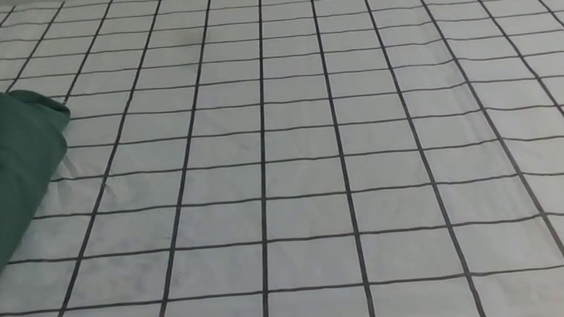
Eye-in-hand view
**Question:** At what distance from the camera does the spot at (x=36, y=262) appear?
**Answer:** Approx. 15.3 in

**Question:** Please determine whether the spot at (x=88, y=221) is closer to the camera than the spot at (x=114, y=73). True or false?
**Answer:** True

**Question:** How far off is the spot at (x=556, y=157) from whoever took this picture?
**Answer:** Approx. 16.8 in

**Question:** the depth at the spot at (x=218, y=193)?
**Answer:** Approx. 16.9 in

